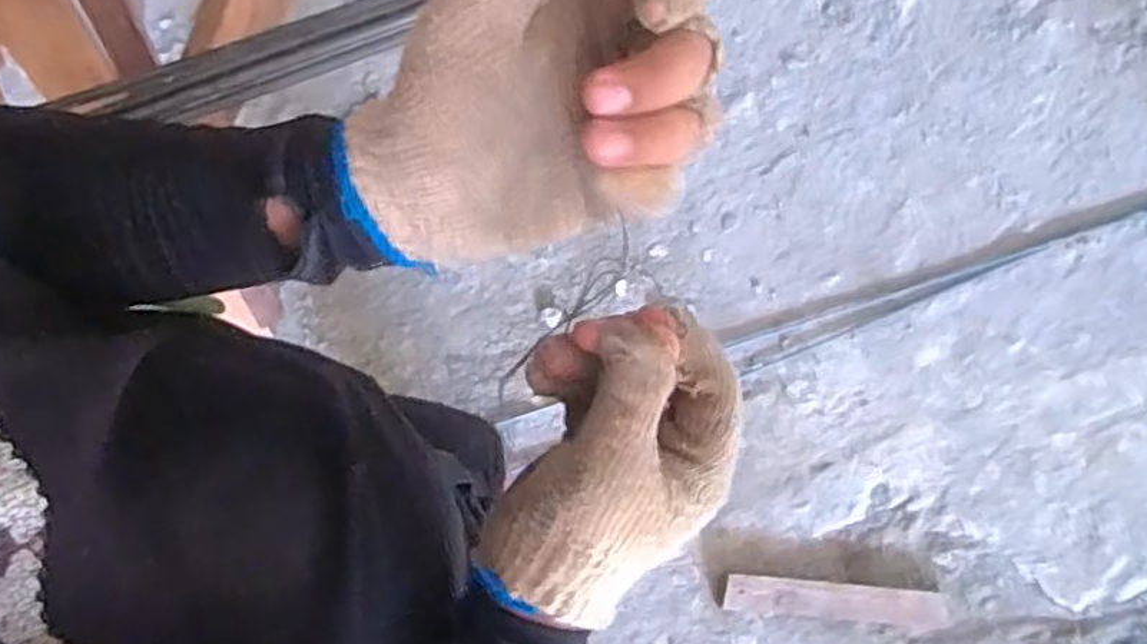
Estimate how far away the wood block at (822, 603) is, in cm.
137.0
